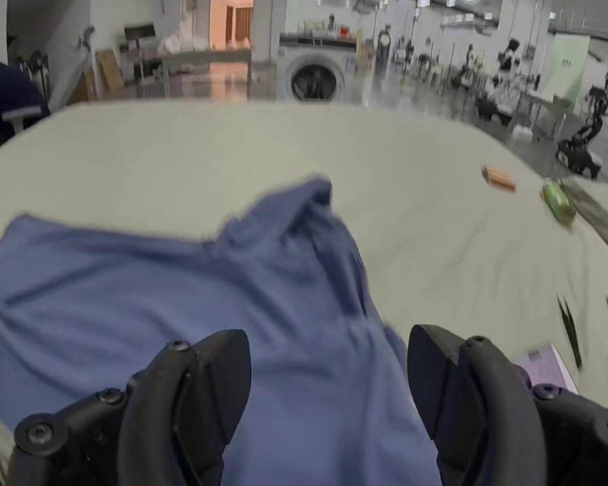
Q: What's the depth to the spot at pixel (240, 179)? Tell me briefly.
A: It's about 1.6 ft away.
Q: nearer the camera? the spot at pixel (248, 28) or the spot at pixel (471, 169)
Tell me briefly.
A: The spot at pixel (471, 169) is closer.
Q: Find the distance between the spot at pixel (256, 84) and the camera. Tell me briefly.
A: About 13.8 ft from the camera.
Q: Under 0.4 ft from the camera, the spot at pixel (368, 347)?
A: no
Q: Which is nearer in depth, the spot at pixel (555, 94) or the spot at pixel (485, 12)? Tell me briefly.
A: That would be the spot at pixel (555, 94).
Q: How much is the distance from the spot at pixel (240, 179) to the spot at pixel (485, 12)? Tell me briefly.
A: Just about 29.0 ft.
